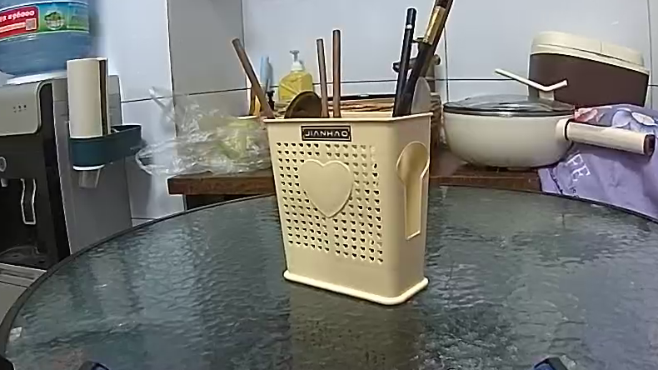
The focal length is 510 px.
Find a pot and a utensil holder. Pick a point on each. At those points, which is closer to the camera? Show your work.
Pot: pixel (492, 129), depth: about 92.1 cm
Utensil holder: pixel (353, 178), depth: about 41.7 cm
Compare the depths: 41.7 < 92.1
Answer: utensil holder
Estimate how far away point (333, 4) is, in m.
1.379
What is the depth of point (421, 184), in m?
0.431
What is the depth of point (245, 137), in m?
1.145
